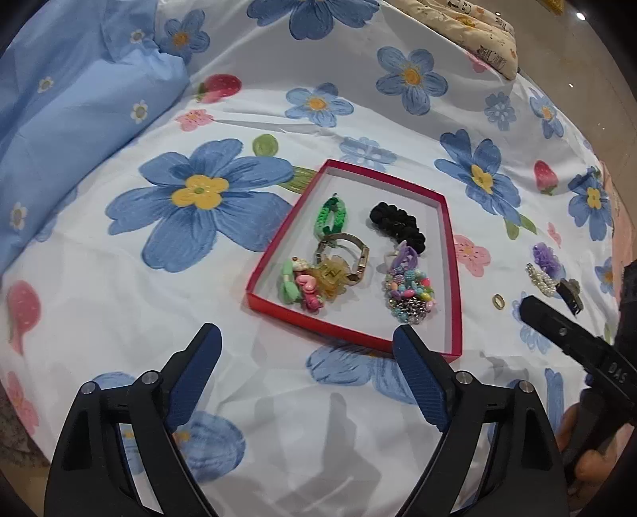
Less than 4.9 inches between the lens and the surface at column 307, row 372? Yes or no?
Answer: No
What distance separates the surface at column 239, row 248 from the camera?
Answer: 10.3 inches
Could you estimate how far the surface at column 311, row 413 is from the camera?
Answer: 5.8 inches
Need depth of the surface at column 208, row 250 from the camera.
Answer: 9.9 inches
